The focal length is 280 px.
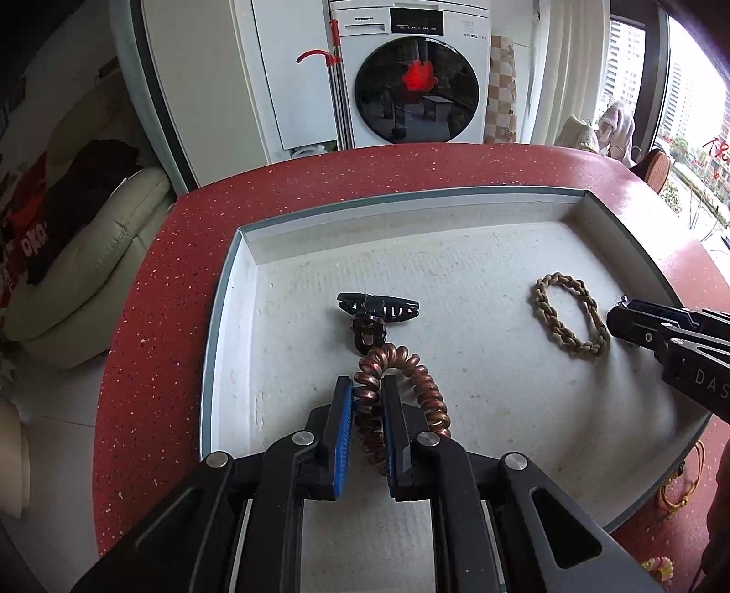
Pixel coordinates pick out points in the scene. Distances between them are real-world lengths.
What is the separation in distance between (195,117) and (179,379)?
0.812m

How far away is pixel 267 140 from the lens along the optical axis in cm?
70.8

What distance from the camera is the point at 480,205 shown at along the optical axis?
183 mm

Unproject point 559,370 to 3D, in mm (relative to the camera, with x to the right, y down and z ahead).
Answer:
(104, 32, 125)

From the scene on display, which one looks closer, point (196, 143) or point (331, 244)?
point (331, 244)

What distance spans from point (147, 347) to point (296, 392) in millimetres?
135

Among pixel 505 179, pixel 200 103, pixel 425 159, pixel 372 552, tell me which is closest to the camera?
pixel 372 552

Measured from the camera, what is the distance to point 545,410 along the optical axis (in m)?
0.115

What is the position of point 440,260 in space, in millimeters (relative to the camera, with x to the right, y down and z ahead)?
(47, -34, 178)

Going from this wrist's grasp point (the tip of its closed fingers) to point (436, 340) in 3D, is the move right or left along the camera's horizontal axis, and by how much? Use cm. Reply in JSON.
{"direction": "right", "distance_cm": 3.6}

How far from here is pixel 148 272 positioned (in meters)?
0.215

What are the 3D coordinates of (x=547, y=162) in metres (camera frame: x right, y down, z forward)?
(0.241, -0.201, 0.282)

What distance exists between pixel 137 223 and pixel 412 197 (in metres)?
0.737

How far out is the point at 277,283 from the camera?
179 mm

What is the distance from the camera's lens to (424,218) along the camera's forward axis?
0.186 metres

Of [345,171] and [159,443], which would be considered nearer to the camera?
[159,443]

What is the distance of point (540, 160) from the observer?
0.928 feet

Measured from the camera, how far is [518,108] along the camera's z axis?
91.8 cm

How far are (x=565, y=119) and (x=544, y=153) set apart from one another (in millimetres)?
823

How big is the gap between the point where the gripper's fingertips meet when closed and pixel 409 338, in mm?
34

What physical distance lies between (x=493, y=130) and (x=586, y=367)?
1.313m

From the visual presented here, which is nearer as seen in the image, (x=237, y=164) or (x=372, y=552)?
(x=372, y=552)

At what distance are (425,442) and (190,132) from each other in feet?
3.054

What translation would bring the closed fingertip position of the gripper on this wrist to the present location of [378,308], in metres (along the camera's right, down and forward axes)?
(0.005, -0.037, 0.008)

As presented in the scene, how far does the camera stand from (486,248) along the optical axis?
7.18 inches

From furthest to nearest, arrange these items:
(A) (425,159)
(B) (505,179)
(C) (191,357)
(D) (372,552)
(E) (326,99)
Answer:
(E) (326,99) > (A) (425,159) > (B) (505,179) > (C) (191,357) > (D) (372,552)

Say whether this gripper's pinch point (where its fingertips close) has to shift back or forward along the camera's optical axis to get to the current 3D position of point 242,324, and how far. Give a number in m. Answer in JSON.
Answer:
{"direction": "forward", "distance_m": 0.022}
